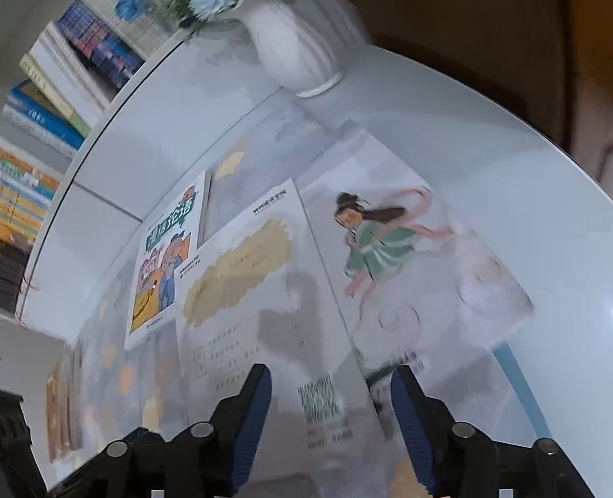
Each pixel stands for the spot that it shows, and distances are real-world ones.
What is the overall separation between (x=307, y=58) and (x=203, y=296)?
0.289 m

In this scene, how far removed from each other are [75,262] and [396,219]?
63.5cm

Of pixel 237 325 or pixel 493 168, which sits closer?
pixel 493 168

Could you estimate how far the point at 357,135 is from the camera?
0.808 feet

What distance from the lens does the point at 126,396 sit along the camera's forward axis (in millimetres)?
297

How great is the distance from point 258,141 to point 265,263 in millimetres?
203

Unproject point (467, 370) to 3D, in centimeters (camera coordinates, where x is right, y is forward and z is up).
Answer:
(8.3, 12.8, -6.0)

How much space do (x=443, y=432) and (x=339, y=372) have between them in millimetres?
101

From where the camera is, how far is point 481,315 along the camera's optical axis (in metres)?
0.135

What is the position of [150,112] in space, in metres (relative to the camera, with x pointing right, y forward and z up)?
(-0.242, 0.386, 0.221)

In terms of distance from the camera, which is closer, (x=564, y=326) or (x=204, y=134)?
(x=564, y=326)

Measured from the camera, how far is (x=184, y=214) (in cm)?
37.6

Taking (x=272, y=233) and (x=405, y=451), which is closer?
(x=405, y=451)

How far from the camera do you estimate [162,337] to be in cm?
29.2

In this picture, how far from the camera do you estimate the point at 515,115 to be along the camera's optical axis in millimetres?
191

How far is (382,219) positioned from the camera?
19.4 centimetres

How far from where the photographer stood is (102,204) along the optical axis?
1.487 feet
